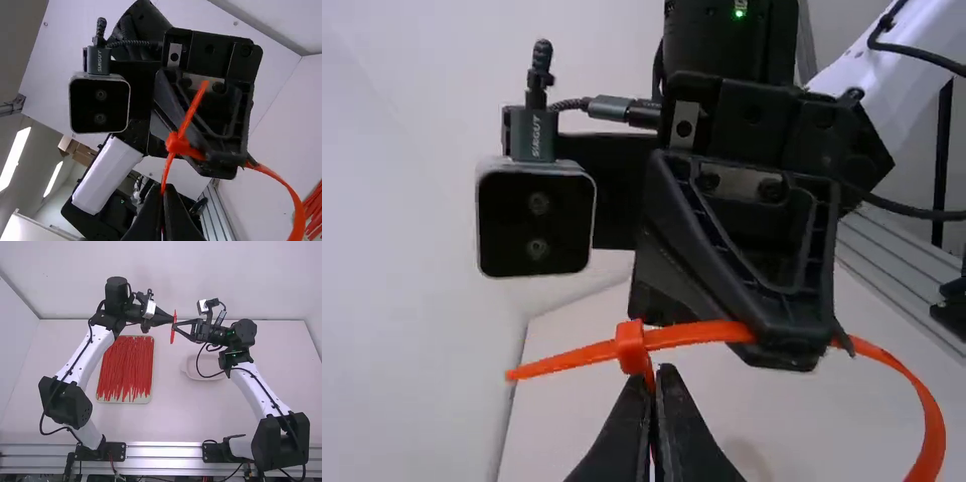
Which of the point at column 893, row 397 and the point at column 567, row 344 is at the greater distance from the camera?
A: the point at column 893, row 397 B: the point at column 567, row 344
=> B
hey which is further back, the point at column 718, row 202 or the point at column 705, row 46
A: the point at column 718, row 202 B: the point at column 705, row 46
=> B
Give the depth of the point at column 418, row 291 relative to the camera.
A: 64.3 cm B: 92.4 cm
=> A
